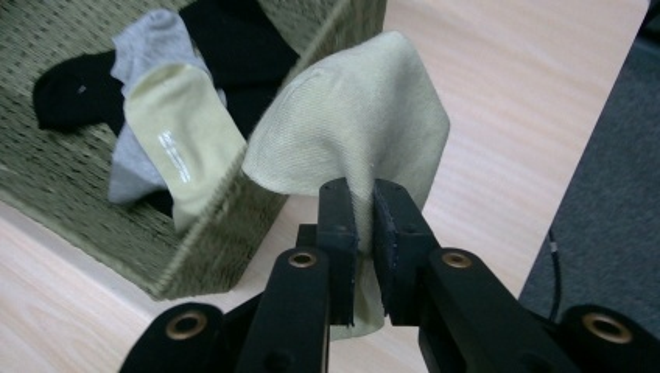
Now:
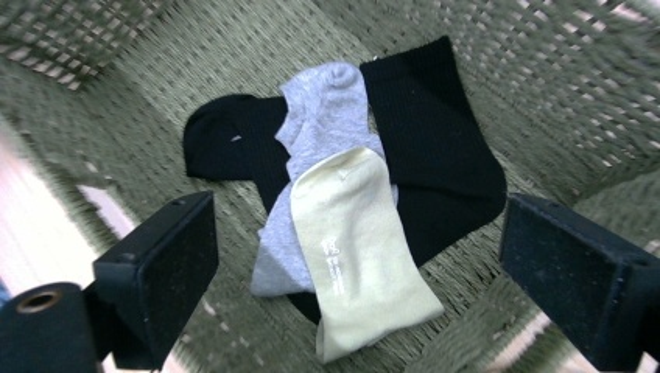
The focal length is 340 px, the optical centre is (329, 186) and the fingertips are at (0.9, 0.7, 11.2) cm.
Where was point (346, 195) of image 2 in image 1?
[171, 96]
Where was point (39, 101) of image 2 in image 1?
out of view
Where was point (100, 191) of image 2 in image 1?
out of view
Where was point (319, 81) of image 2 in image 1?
[141, 25]
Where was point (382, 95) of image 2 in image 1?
[200, 29]
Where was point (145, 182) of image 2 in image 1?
[5, 151]
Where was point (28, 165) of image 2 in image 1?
out of view
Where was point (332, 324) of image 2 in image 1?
[182, 201]
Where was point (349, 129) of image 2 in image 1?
[176, 59]
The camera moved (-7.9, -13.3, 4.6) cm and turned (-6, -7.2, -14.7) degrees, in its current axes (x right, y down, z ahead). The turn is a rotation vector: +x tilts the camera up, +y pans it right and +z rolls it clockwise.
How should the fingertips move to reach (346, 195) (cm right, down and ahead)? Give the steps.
Same point in image 1: (171, 96)
Lens distortion: small
Corrected for the turn = (171, 96) rotated by (6, 7.2, 14.7) degrees = (247, 30)
Shift in y = 30 - 195 = -165 px
Pixels from centre = 30 - 186 = -156 px
Depth = (focal length * move down - pixels from centre * move ahead) / shift = (340 * (-13.3) - (-156) * 4.6) / (-165) = (-4522 - (-717.6)) / (-165) = -3804.4 / (-165) = 23.1 cm
Right of the camera = (x - centre x) * depth / focal length = (346 - 329) * 23.1 / 340 = 1.2 cm
Down from the camera = (y - centre y) * depth / focal length = (195 - 186) * 23.1 / 340 = 0.6 cm
Offset = (right, down, depth) - fingertips = (1.2, 0.6, 23.1) - (0.9, 0.7, 11.2) = (0.3, -0.1, 11.9) cm
Would closing now pinch that exact spot? no
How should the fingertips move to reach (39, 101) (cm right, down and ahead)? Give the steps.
Same point in image 1: out of view, so can't triangulate
Depth by eye ≈ 24.0 cm
Right of the camera ≈ -20.7 cm
Down from the camera ≈ -6.0 cm
Offset = (right, down, depth) - fingertips = (-20.7, -6.0, 24.0) - (0.9, 0.7, 11.2) = (-21.6, -6.7, 12.8) cm
Would closing now pinch that exact spot? no
